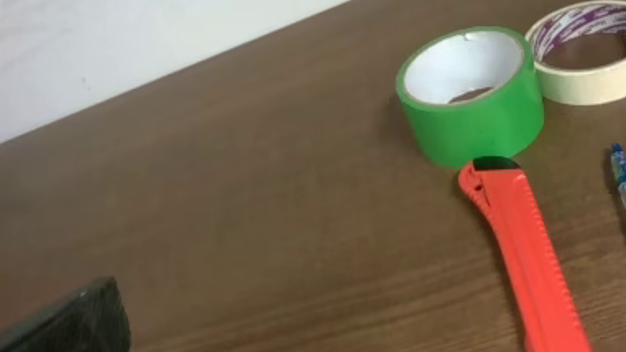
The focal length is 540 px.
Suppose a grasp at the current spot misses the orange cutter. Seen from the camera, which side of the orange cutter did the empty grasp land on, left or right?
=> left
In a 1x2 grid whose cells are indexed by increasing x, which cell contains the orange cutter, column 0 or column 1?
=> column 1
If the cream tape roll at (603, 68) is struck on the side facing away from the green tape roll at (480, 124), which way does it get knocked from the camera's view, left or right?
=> left
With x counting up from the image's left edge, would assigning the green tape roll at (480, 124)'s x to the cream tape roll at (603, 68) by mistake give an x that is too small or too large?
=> too small
